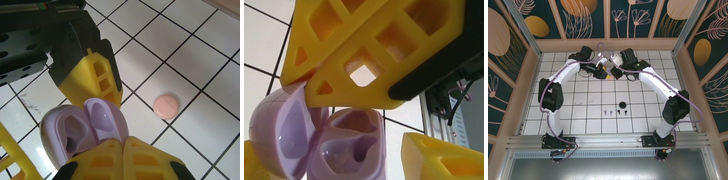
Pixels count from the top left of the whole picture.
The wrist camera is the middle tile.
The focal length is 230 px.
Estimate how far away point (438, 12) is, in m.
0.064
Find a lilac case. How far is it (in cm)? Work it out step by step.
Location: (346, 157)
Edges: (251, 140), (384, 140)
Apparent size = 384 − 251 = 133 px
Actual size ≈ 3.9 cm
Depth = focal length × actual size ÷ apparent size = 230 × 3.9 ÷ 133 = 6.7 cm
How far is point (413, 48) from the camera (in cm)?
6.5
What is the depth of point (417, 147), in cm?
7.5
